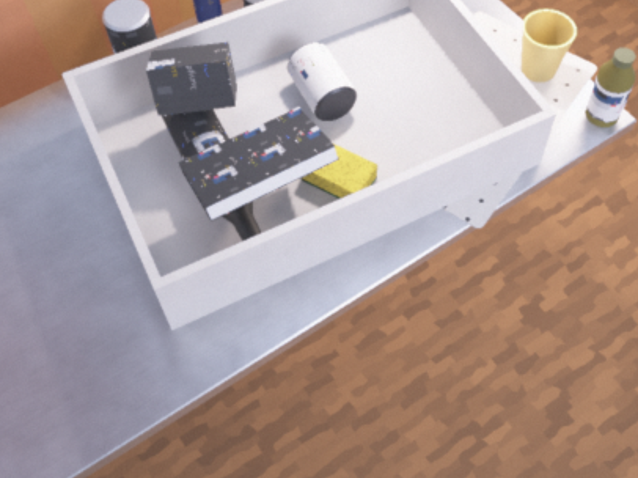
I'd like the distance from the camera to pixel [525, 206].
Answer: The camera is 2.07 meters from pixel [525, 206].
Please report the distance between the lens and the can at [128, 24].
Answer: That's 1.28 meters.
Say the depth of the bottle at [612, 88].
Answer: Looks like 1.21 meters.
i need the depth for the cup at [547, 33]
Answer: It's 1.32 meters away.
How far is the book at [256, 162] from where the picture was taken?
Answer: I'd say 1.11 meters.
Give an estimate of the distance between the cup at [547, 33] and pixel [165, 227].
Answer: That's roughly 0.68 meters.
